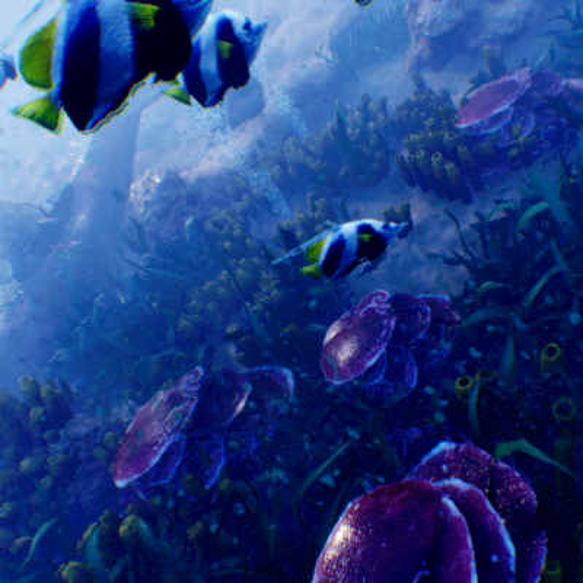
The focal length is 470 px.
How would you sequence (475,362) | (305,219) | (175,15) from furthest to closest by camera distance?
(305,219)
(475,362)
(175,15)

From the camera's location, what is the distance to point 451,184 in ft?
18.4

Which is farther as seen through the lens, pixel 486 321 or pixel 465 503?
pixel 486 321

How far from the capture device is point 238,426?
448 centimetres

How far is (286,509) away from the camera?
3.81m

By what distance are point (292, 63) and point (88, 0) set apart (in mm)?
12306

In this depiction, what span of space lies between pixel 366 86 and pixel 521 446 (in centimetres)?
909

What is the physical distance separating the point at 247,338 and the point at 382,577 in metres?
3.60

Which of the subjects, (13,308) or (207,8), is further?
(13,308)

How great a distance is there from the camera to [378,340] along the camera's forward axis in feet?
12.9

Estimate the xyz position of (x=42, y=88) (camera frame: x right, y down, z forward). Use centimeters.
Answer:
(-89, -74, 182)

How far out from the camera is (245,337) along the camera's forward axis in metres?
5.51

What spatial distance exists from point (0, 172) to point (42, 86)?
3772 centimetres

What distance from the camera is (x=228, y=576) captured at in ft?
10.7

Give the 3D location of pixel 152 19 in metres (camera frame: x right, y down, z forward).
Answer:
(-0.48, -0.96, 1.74)

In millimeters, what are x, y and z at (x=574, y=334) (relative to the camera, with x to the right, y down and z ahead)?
(2382, 363, 3674)

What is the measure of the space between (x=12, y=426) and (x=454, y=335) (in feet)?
15.6

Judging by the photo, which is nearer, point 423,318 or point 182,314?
point 423,318

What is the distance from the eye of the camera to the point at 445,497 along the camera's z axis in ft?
7.79

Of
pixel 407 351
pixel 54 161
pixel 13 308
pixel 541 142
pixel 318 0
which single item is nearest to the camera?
pixel 407 351

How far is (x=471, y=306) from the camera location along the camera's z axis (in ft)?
12.9

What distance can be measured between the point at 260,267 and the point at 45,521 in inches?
158

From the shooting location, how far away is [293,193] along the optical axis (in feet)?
28.2
